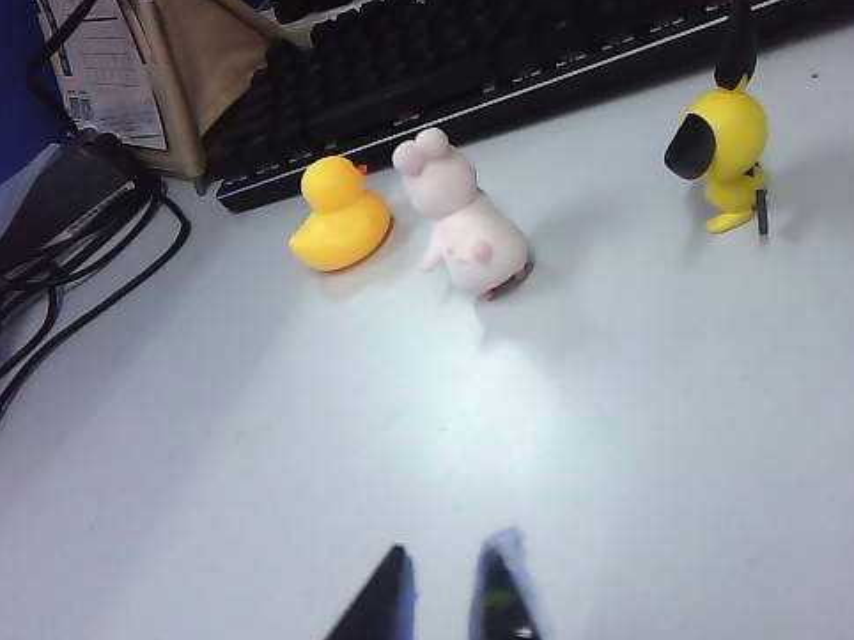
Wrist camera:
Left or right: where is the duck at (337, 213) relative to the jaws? With respect to the fingers, the duck at (337, 213) is located on the left.
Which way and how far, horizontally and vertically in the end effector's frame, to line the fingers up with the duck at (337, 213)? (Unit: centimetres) To center the duck at (337, 213) on the tool axis, the gripper moves 8.1 cm left and 10.3 cm down.
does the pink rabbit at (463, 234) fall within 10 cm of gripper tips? No
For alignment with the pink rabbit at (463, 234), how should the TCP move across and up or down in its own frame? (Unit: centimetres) Aligning the claw with the pink rabbit at (463, 234) in the tool frame takes 1.6 cm left and 7.6 cm down.
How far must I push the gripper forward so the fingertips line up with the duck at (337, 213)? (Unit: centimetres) Counting only the direction the gripper points, the duck at (337, 213) is ahead of the jaw tips by 26.4 cm.
